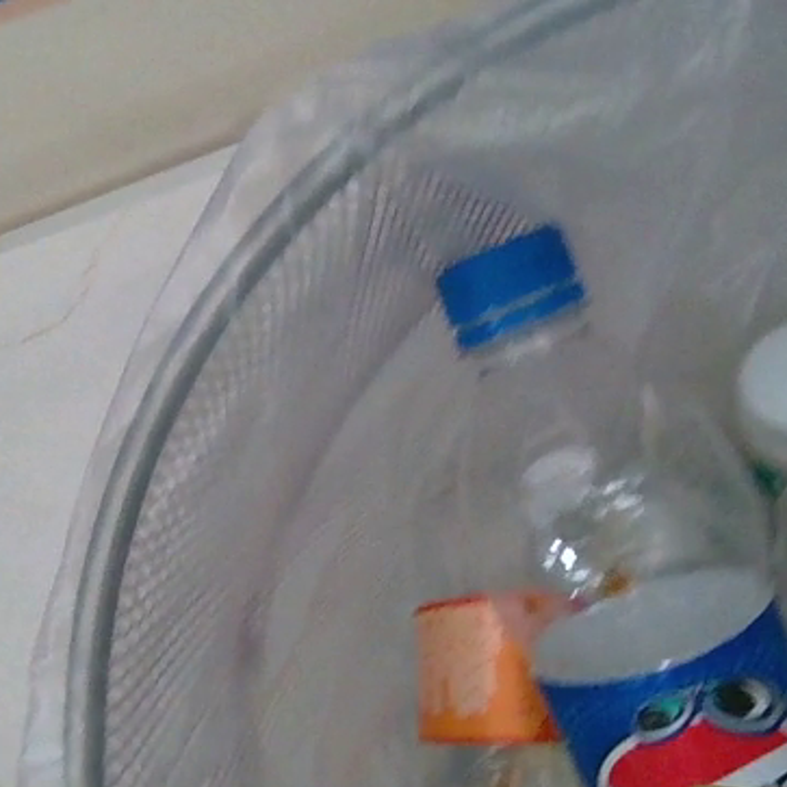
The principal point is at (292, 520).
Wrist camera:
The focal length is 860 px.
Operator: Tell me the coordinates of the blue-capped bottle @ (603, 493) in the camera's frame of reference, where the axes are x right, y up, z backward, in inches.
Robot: (2.8, 0.2, -7.5)
